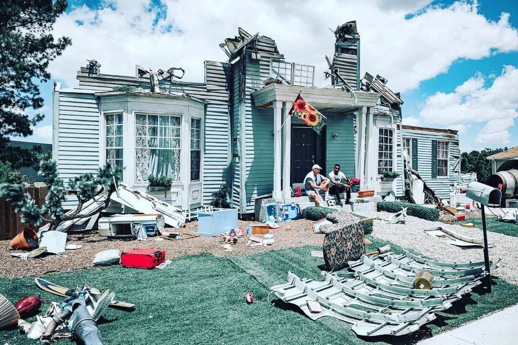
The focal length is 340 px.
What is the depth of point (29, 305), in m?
4.039
